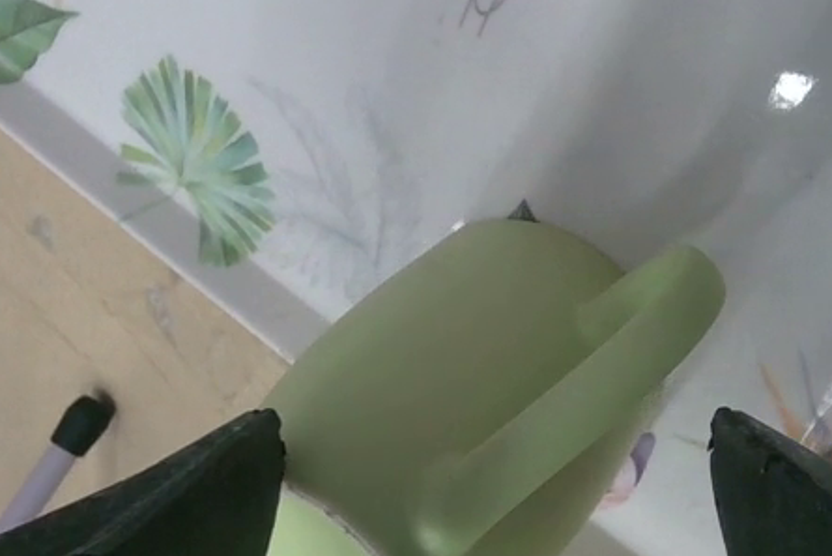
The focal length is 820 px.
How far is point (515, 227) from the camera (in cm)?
21.0
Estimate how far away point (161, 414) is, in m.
0.36
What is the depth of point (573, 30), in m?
0.19
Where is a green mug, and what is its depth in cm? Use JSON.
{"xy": [462, 403], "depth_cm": 16.2}
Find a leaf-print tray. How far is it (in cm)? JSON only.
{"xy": [760, 64], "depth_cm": 17.5}
